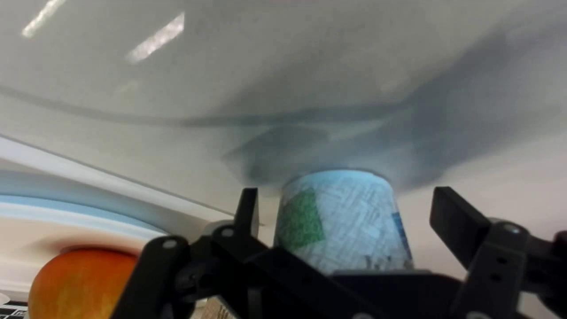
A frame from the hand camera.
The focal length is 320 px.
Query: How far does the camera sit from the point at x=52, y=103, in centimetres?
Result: It's about 11.3 centimetres away.
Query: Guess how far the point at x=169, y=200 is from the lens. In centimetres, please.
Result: 18.0 centimetres.
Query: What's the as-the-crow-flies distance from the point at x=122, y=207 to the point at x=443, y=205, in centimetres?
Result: Around 16.7 centimetres, point to point.
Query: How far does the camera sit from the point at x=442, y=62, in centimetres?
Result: The point at x=442, y=62 sits about 10.2 centimetres away.
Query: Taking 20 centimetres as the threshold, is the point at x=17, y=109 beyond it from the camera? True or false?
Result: False.
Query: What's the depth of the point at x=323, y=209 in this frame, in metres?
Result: Maybe 0.143 metres.
